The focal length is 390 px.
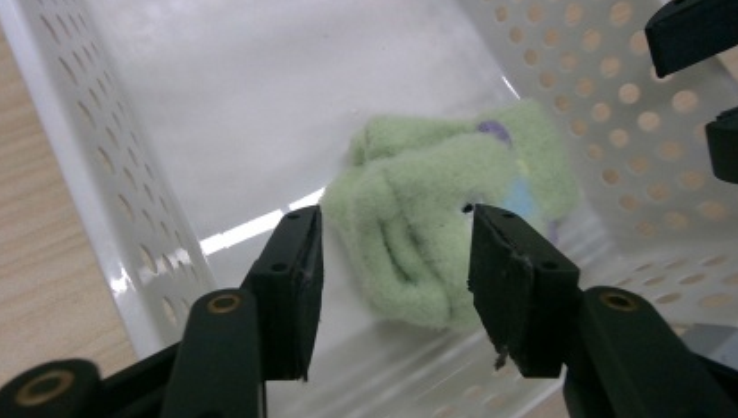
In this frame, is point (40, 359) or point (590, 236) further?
point (590, 236)

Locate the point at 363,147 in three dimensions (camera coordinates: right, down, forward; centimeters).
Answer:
(-0.2, -2.6, 16.5)

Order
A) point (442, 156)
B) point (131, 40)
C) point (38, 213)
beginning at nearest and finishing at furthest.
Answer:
point (442, 156), point (38, 213), point (131, 40)

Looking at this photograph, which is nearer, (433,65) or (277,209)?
(277,209)

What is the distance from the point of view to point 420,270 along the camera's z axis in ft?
0.449

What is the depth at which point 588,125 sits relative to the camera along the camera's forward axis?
0.196m

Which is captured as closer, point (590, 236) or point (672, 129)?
point (672, 129)

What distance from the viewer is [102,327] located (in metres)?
0.151

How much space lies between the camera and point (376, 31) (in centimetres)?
21.6

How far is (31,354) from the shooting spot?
0.474 feet

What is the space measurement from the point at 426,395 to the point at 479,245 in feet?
0.352

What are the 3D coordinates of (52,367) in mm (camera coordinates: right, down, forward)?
(-45, 22, 54)

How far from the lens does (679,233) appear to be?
17.8 centimetres

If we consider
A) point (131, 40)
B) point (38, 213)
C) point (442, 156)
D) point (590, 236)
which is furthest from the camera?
point (590, 236)

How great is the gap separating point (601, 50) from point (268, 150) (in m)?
0.160

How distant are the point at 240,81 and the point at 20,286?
12.5 centimetres

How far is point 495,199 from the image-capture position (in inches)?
5.53

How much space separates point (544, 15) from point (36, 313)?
0.849 feet

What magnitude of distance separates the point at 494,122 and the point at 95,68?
0.158 meters

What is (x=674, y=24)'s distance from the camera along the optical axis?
12.6 cm

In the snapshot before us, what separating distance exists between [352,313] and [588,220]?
139 mm

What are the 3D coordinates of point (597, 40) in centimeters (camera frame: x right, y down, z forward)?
(10.4, -7.7, 17.4)

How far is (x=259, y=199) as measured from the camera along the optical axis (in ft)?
0.585
